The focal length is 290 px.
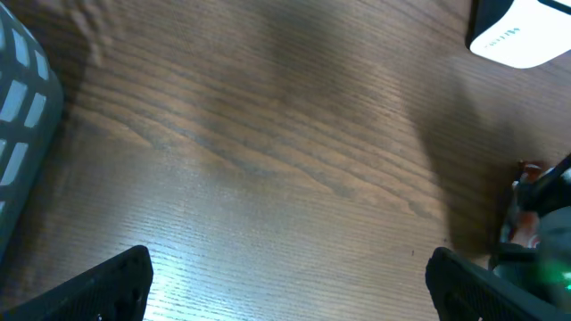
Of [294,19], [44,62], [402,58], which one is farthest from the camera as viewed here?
[402,58]

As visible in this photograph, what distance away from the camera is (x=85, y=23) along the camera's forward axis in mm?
230

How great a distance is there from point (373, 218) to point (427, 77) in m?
0.157

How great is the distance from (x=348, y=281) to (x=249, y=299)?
0.091 m

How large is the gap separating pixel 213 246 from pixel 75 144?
13.4 centimetres

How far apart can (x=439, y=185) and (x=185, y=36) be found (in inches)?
11.01

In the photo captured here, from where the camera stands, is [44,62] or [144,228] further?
[144,228]

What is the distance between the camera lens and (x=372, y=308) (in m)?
0.269

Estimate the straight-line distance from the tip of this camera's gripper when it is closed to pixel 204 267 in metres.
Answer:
0.168

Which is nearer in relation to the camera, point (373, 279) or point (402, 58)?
point (373, 279)

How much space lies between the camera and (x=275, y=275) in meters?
0.251

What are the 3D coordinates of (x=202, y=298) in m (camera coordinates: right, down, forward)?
(-0.070, 0.113, 0.237)

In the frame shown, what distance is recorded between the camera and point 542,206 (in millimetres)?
213

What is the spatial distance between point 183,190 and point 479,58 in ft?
1.099

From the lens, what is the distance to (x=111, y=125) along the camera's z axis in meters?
0.230

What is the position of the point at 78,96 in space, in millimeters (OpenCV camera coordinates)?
(-165, -50, 226)

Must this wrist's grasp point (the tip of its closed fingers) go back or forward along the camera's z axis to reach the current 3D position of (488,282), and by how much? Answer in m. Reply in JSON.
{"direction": "back", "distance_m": 0.025}

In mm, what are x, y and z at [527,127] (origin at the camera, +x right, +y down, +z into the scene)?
(271, -37, 324)

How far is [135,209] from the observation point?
230mm

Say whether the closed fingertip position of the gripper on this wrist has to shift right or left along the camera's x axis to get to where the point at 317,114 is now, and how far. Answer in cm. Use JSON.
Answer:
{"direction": "right", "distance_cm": 2.8}

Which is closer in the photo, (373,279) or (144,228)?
(144,228)

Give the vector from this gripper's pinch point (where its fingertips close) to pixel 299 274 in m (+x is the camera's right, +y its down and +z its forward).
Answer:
(0.011, 0.066, 0.161)

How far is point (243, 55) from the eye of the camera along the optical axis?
0.844ft

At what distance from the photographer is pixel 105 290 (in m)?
0.075

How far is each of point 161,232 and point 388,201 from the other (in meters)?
0.205

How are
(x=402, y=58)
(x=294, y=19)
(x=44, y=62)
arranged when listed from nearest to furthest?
1. (x=44, y=62)
2. (x=294, y=19)
3. (x=402, y=58)

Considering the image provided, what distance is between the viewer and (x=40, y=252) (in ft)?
0.700
